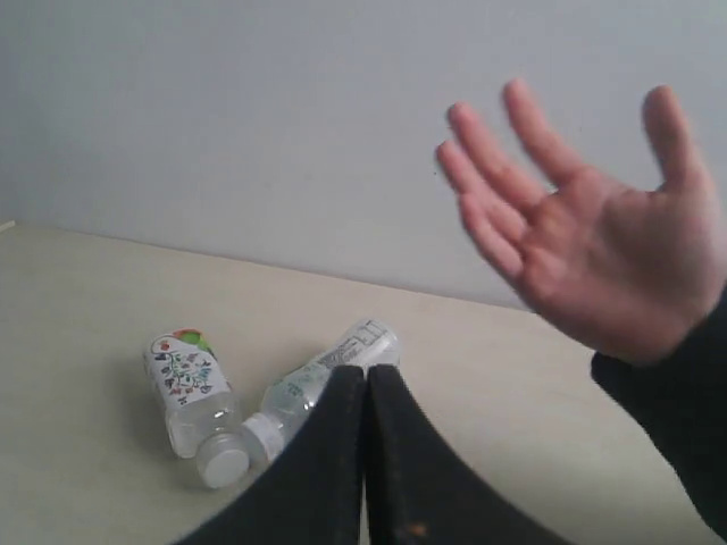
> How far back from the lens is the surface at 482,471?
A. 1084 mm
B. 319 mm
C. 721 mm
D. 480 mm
D
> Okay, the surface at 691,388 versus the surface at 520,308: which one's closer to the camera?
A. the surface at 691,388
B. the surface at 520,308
A
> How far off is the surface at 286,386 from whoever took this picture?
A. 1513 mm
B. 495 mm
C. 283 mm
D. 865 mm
B
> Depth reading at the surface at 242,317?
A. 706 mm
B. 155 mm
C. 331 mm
A
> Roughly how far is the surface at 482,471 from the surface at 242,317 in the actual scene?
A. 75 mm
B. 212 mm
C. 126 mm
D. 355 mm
D
